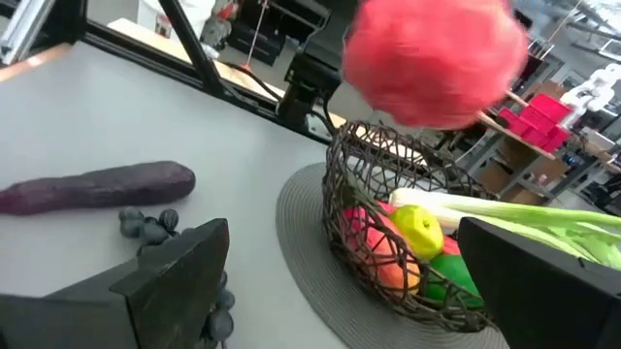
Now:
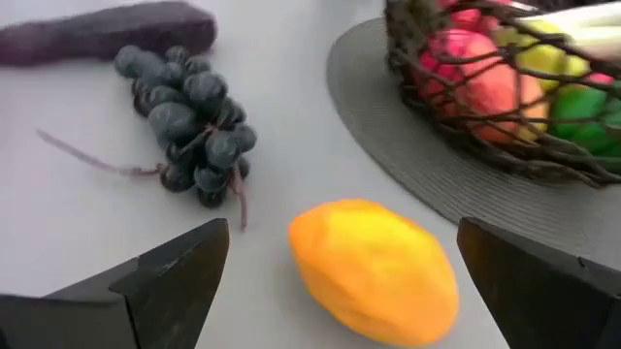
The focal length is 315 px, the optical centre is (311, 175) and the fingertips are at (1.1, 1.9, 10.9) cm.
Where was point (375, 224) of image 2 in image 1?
out of view
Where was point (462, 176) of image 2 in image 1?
[370, 319]
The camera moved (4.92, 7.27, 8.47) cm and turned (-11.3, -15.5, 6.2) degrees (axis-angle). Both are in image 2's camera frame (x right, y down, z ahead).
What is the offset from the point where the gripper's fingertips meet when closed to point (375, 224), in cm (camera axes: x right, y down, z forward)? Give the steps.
Same point in image 1: out of view, so can't triangulate
Estimated depth ≈ 12.8 cm
Right of the camera = (x - centre x) · depth / focal length = (375 - 311) · 12.8 / 315 = 2.6 cm
Down from the camera = (y - centre y) · depth / focal length = (224 - 175) · 12.8 / 315 = 2.0 cm
From the fingertips = (right, down, depth) - fingertips = (2.6, 2.0, 12.8) - (1.1, 1.9, 10.9) = (1.5, 0.1, 1.9) cm
Would closing now pinch that exact spot? no
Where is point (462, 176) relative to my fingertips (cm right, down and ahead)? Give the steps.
Same point in image 1: (370, 319)
Lens distortion: small
Corrected for the turn = (370, 319) rotated by (11.3, 15.5, -6.2) degrees = (471, 247)
Shift in y = 247 - 176 = 71 px
Pixels from centre = 247 - 175 = 72 px
Depth = (focal length · move down - pixels from centre · move ahead) / shift = (315 · 7.27 - 72 · 8.47) / 71 = (2290.05 - 609.84) / 71 = 1680.21 / 71 = 23.7 cm
Right of the camera = (x - centre x) · depth / focal length = (462 - 311) · 23.7 / 315 = 11.4 cm
Down from the camera = (y - centre y) · depth / focal length = (176 - 175) · 23.7 / 315 = 0.1 cm
From the fingertips = (right, down, depth) - fingertips = (11.4, 0.1, 23.7) - (1.1, 1.9, 10.9) = (10.3, -1.8, 12.8) cm
Would closing now pinch that exact spot? no
